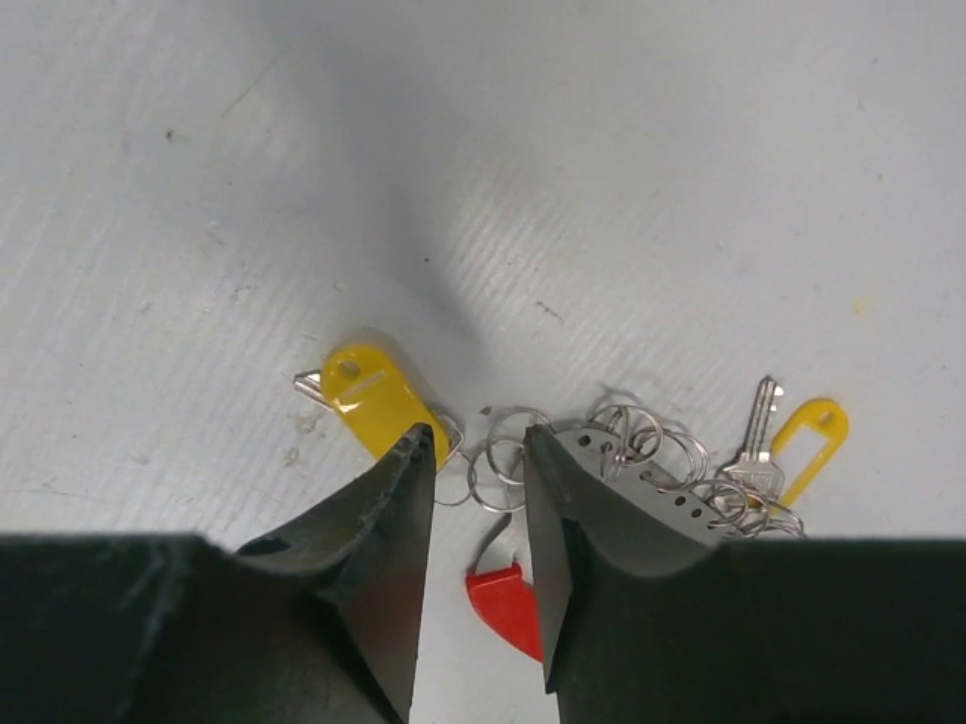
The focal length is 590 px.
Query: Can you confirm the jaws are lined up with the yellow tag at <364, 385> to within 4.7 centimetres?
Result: Yes
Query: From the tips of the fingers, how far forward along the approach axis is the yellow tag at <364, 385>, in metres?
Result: The yellow tag at <364, 385>: 0.020 metres.
